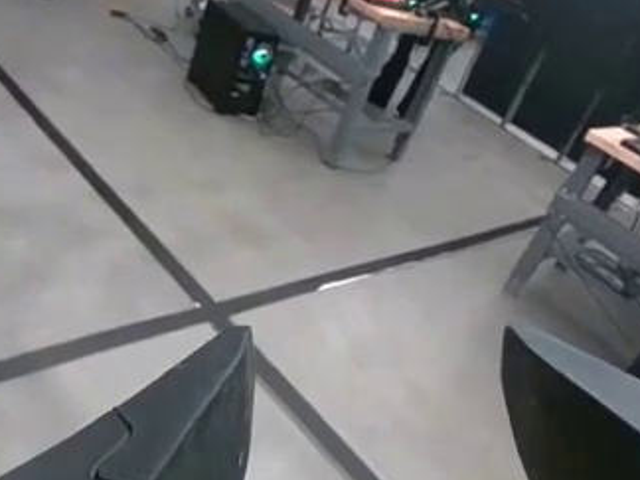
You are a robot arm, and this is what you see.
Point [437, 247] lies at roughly 3314 mm from the camera.
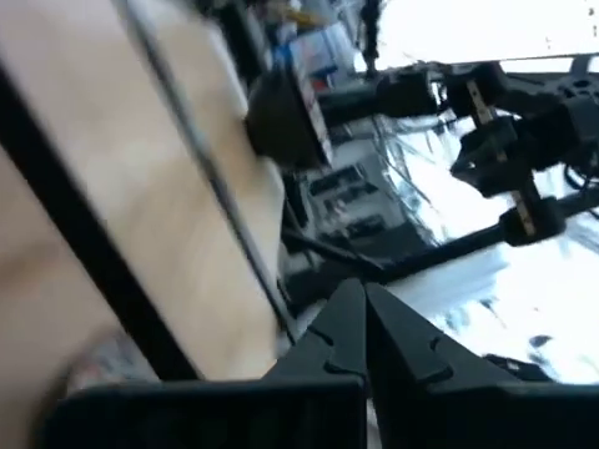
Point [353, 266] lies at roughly 865 mm from the camera.
